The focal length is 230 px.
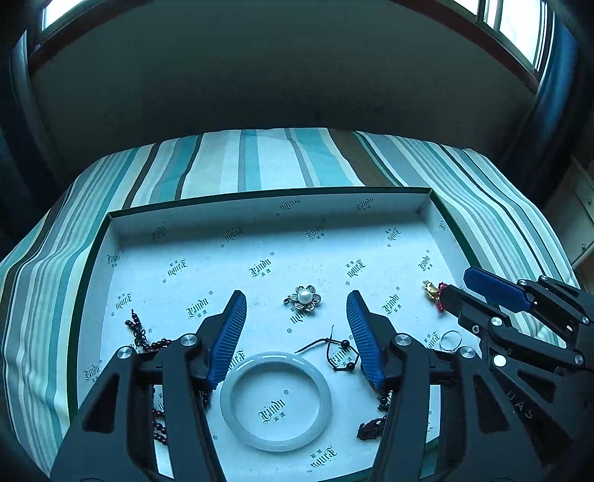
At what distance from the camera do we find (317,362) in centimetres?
13.7

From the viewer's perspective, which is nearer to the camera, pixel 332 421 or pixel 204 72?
pixel 332 421

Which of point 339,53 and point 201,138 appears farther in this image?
point 339,53

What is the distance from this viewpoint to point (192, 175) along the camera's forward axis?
9.94 inches

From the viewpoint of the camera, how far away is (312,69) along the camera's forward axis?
453 mm

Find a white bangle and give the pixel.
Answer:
[275,402]

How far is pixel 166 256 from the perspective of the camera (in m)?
0.178

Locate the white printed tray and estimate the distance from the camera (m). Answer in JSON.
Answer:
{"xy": [260, 211], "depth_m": 0.195}

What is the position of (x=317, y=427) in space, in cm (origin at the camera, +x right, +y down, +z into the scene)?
(1.3, 11.2, 10.3)

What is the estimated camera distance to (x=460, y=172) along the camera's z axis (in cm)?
34.6

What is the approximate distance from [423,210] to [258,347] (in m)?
0.210

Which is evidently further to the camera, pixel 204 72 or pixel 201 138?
pixel 204 72

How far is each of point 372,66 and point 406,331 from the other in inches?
24.52

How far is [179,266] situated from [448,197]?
351 mm

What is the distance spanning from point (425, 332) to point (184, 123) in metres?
0.655

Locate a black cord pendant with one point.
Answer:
(342,352)

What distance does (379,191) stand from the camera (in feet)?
0.657

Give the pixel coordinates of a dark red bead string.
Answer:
[139, 334]

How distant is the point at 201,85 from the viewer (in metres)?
0.430

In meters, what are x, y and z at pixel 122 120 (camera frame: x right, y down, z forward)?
(-0.479, -0.329, 0.423)

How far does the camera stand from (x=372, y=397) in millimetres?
121

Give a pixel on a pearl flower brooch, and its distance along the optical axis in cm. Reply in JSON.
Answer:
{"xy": [304, 299], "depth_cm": 15.9}
